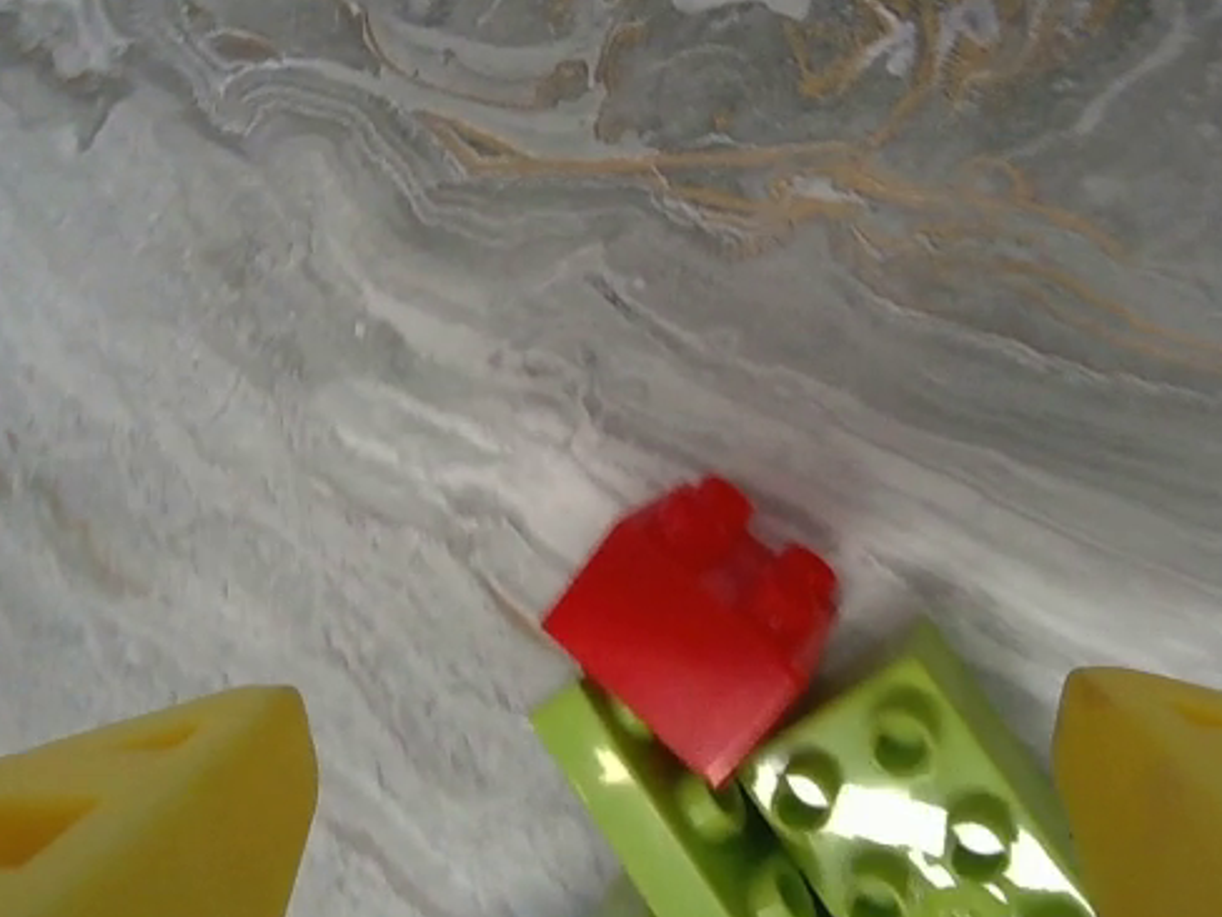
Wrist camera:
### open gripper how much for the small red studded plastic brick at pixel <699, 627> in cm? Reply in plain English.
I'd say 3.2 centimetres.

### What's the depth of the small red studded plastic brick at pixel <699, 627> in this frame in cm? Reply in plain English.
Depth: 12.7 centimetres.

### Where along the depth axis is the lime green brick at pixel <704, 865>, counting from the camera in cm? Reply in plain English.
Around 12.8 centimetres.

